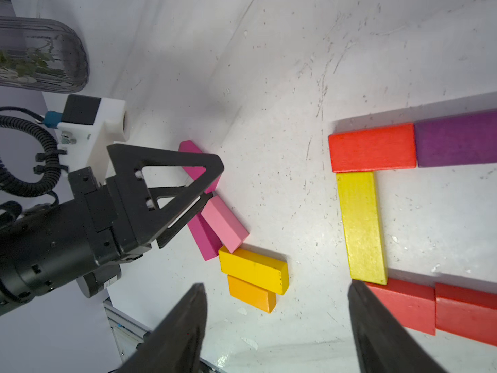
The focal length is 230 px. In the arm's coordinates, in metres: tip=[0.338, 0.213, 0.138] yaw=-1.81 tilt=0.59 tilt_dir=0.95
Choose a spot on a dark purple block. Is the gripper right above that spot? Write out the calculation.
Dark purple block: at (479, 136)
Spot straight below the gripper: (348, 201)
Gap right in the image ≈ 0.072 m
Gap up in the image ≈ 0.055 m
Image right, in the arm's axes = (cos(yaw), sin(yaw)) = (cos(-1.81), sin(-1.81)) = (-0.237, -0.972)
Image up, in the arm's axes = (-sin(yaw), cos(yaw)) = (0.972, -0.237)
Move = gap right × image right + gap up × image up = 0.072 × (-0.237, -0.972) + 0.055 × (0.972, -0.237) = (0.036, -0.083) m
Target = tip + move = (0.338, 0.213) + (0.036, -0.083) = (0.374, 0.130) m
Distance to move = √(0.036² + (-0.083)²) = 0.090 m
Lined up (within 0.02 m)? 0.090 ≥ 0.02, so no
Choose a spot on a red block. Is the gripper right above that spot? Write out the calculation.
Red block: at (372, 147)
Spot straight below the gripper: (348, 201)
Gap right in the image ≈ 0.013 m
Gap up in the image ≈ 0.042 m
Image right, in the arm's axes = (cos(yaw), sin(yaw)) = (cos(-1.81), sin(-1.81)) = (-0.237, -0.972)
Image up, in the arm's axes = (-sin(yaw), cos(yaw)) = (0.972, -0.237)
Move = gap right × image right + gap up × image up = 0.013 × (-0.237, -0.972) + 0.042 × (0.972, -0.237) = (0.038, -0.023) m
Target = tip + move = (0.338, 0.213) + (0.038, -0.023) = (0.376, 0.190) m
Distance to move = √(0.038² + (-0.023)²) = 0.044 m
Lined up (within 0.02 m)? 0.044 ≥ 0.02, so no
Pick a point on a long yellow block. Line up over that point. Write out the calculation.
Long yellow block: at (362, 228)
Spot straight below the gripper: (348, 201)
Gap right in the image ≈ 0.012 m
Gap up in the image ≈ -0.019 m
Image right, in the arm's axes = (cos(yaw), sin(yaw)) = (cos(-1.81), sin(-1.81)) = (-0.237, -0.972)
Image up, in the arm's axes = (-sin(yaw), cos(yaw)) = (0.972, -0.237)
Move = gap right × image right + gap up × image up = 0.012 × (-0.237, -0.972) + (-0.019) × (0.972, -0.237) = (-0.021, -0.007) m
Target = tip + move = (0.338, 0.213) + (-0.021, -0.007) = (0.317, 0.206) m
Distance to move = √((-0.021)² + (-0.007)²) = 0.022 m
Lined up before moving (within 0.02 m)? 0.022 ≥ 0.02, so no
